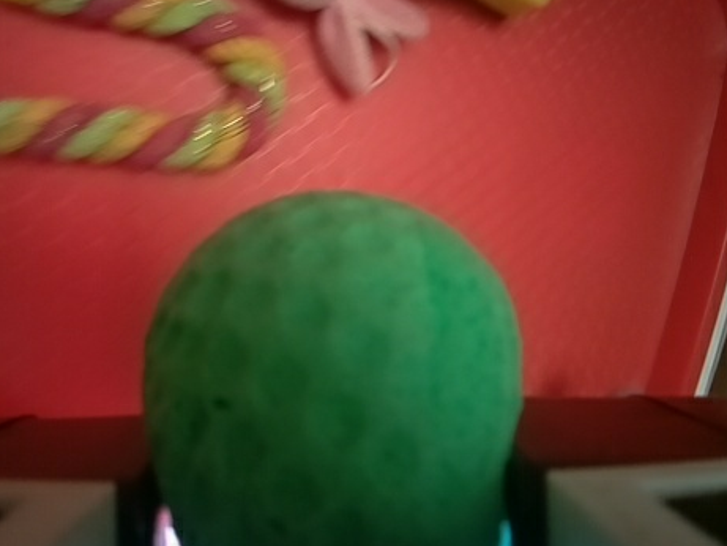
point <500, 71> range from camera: 22 cm
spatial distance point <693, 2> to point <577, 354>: 18 cm
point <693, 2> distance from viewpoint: 25 cm
